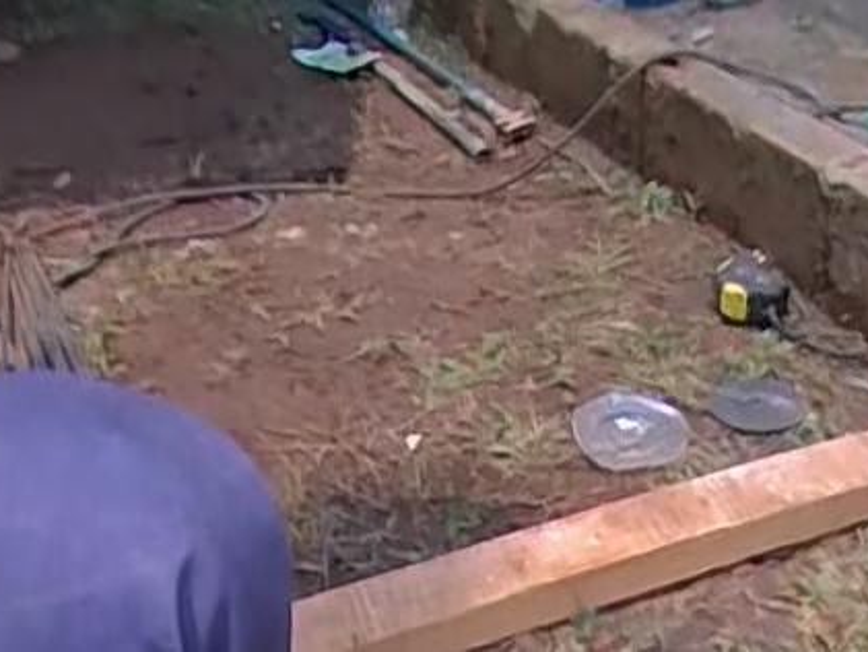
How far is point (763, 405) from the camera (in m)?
0.933
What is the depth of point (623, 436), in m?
0.910
